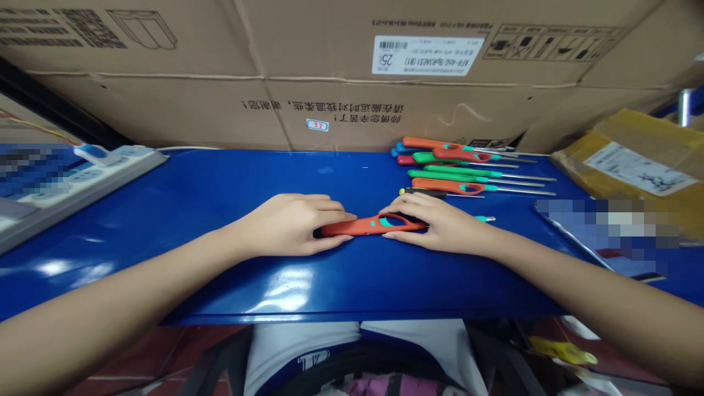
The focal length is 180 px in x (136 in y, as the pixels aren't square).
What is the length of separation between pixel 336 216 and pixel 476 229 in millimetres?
164

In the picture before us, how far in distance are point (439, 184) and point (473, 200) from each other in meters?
0.069

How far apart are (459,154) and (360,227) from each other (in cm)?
28.1

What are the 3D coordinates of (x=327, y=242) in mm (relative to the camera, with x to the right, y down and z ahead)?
(-37, 72, 215)

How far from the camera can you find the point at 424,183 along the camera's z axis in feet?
1.068

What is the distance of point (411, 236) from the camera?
237mm

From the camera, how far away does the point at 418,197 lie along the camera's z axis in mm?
257

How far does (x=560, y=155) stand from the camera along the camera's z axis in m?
0.396

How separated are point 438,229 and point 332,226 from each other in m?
0.136

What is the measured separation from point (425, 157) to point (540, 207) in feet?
0.722

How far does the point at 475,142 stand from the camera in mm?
407

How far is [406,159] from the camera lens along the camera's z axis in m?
0.376

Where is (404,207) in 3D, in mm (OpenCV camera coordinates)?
(64, 17, 241)

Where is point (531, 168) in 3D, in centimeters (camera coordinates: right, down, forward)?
(40.0, -9.1, 40.8)

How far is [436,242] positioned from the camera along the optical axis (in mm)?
222

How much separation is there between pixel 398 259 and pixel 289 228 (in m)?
0.158

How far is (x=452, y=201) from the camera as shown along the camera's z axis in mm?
311

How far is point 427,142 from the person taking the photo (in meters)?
0.367
